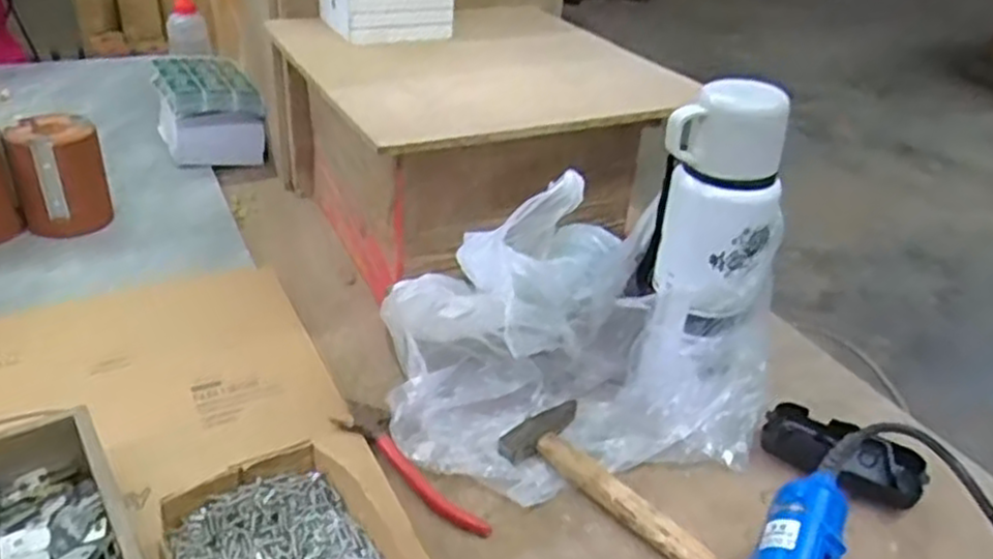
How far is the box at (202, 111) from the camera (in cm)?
96.0
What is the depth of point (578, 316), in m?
0.520
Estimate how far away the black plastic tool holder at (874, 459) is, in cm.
57.9
